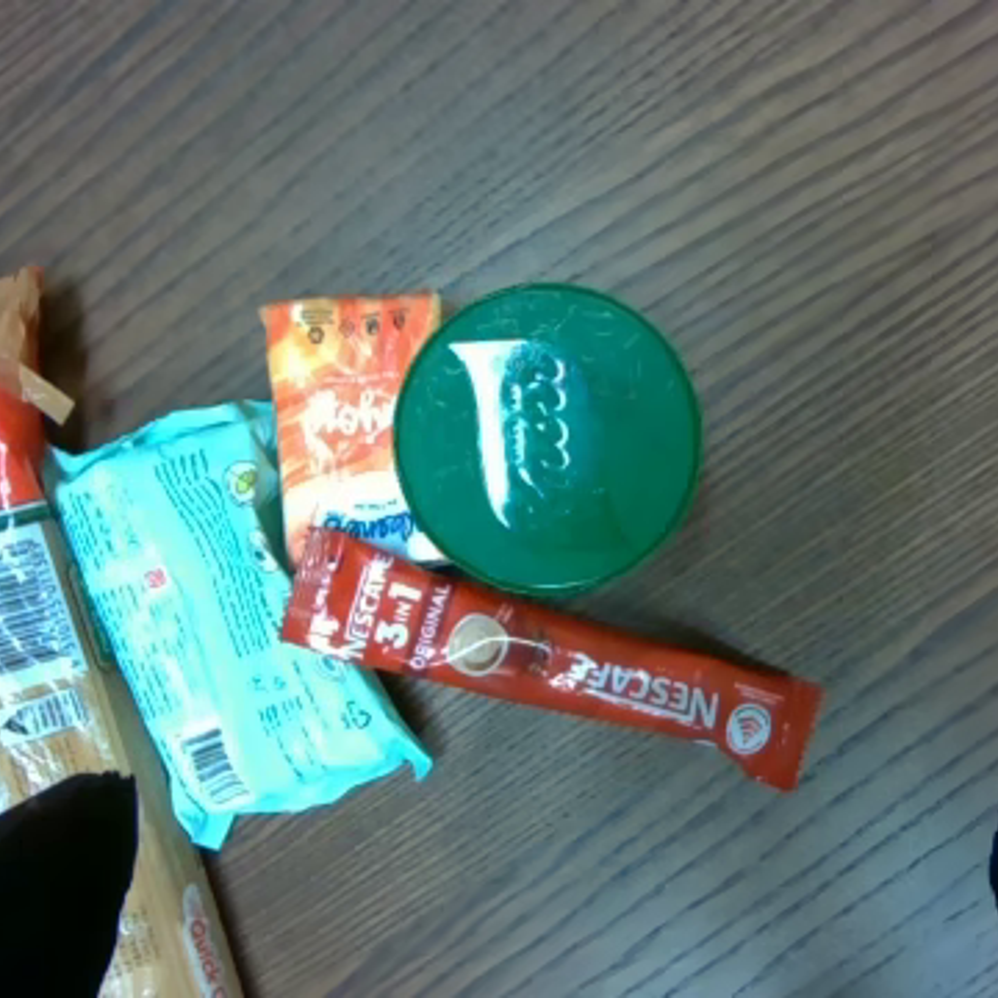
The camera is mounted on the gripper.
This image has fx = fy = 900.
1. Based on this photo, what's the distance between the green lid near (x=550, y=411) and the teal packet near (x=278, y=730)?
~139 mm.
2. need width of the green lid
~64 mm.
